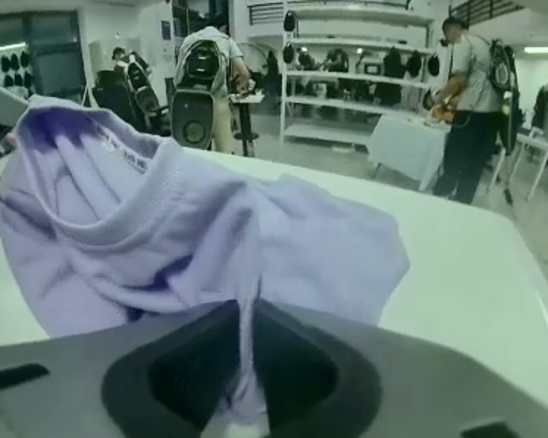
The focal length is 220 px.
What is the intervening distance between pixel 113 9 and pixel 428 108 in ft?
17.814

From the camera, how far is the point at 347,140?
284.4 cm

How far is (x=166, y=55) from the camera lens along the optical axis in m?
3.918

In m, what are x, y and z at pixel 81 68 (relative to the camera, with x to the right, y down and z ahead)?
(-3.405, -2.651, 2.537)

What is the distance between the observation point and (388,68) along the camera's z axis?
237.0cm

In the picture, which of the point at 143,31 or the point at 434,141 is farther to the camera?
the point at 143,31

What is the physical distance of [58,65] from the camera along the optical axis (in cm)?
212.0

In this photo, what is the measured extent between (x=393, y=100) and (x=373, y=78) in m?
0.929

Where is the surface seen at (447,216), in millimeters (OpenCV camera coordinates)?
(272, 2, 310)

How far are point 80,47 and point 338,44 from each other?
434.4 centimetres

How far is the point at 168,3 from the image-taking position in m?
3.357

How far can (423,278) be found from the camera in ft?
0.696

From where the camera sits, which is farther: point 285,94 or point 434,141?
point 285,94

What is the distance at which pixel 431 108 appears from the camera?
2.294m

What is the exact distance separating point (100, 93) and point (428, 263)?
7.597ft

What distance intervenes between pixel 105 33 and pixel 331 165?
4504 millimetres

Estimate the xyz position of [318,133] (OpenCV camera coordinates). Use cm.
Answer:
(66.2, -123.8, 307.8)

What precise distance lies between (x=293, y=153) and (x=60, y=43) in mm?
4362

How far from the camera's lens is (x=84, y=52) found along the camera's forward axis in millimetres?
2363

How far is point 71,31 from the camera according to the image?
2.048 meters
